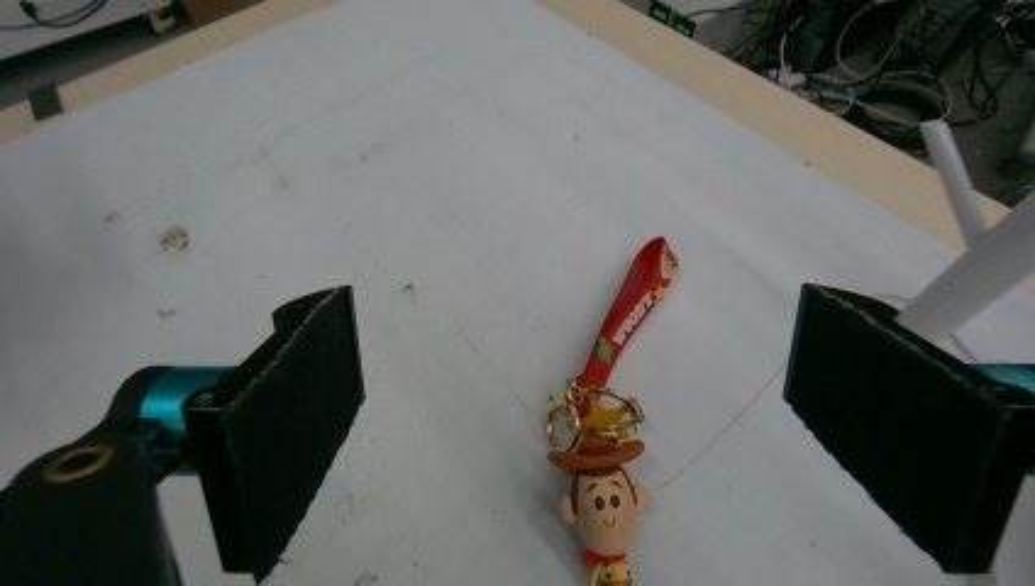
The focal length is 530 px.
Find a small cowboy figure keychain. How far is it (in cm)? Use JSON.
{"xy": [606, 501], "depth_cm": 20.8}
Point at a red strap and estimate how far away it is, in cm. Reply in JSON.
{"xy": [655, 262], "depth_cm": 27.9}
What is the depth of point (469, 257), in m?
0.307
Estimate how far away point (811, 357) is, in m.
0.093
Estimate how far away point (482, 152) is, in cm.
35.5
